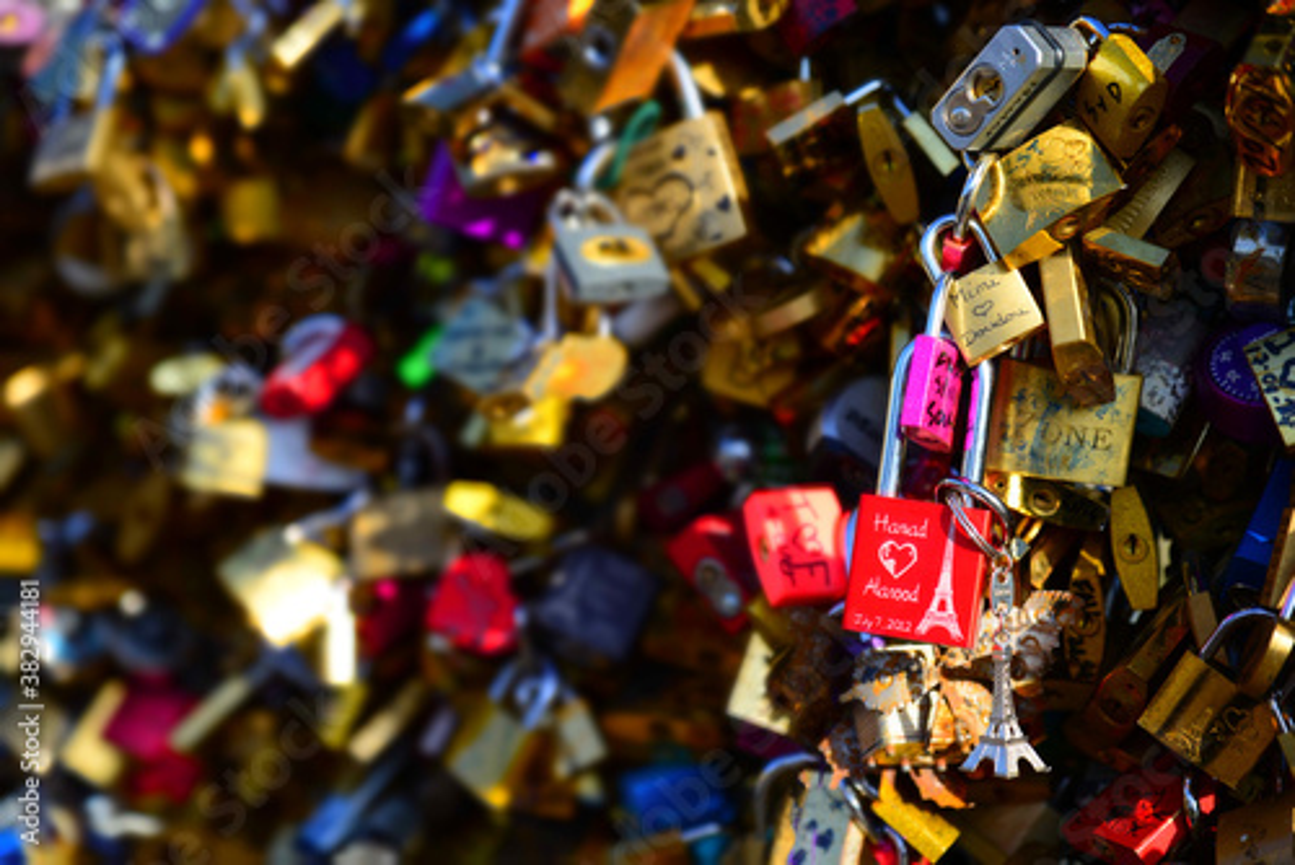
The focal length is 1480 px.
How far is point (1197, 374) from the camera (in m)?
0.448
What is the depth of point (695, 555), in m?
0.534
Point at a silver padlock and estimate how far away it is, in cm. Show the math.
Location: (1011, 86)
Edge pixels: (946, 141), (1078, 32)
Apparent span = √((1078 − 946)² + (141 − 32)²) = 171 px
True span ≈ 4.9 cm
Depth = focal length × true span / apparent span = 1480 × 4.9 / 171 = 42.4 cm
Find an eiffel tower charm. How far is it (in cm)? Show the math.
Location: (1003, 726)
Edge pixels: (1001, 635), (1006, 775)
Apparent span = √((1006 − 1001)² + (775 − 635)²) = 140 px
True span ≈ 3.9 cm
Depth = focal length × true span / apparent span = 1480 × 3.9 / 140 = 41.2 cm
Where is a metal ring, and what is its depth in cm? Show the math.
Location: (967, 521)
Edge pixels: (951, 477), (1008, 565)
Apparent span = √((1008 − 951)² + (565 − 477)²) = 105 px
True span ≈ 3.0 cm
Depth = focal length × true span / apparent span = 1480 × 3.0 / 105 = 42.3 cm
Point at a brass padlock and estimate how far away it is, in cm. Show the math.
Location: (687, 179)
Edge pixels: (677, 53), (687, 257)
Apparent span = √((687 − 677)² + (257 − 53)²) = 204 px
True span ≈ 7.2 cm
Depth = focal length × true span / apparent span = 1480 × 7.2 / 204 = 52.2 cm
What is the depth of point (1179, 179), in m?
0.442
